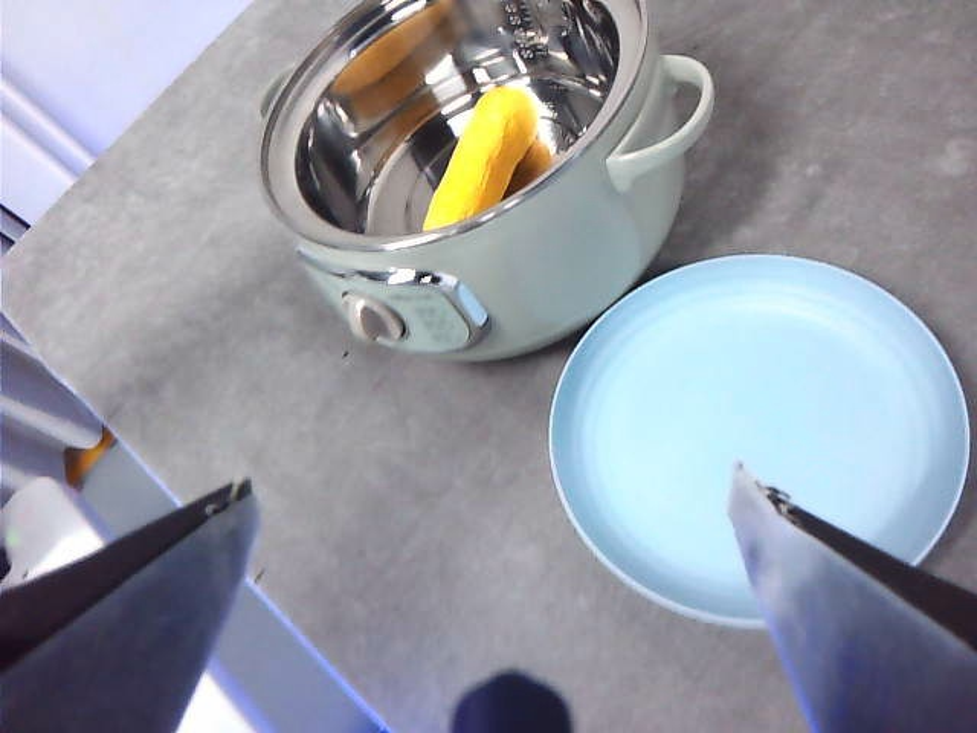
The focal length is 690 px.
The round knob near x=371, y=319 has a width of 3.7 cm.
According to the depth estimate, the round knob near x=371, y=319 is 38.5 cm from the camera.
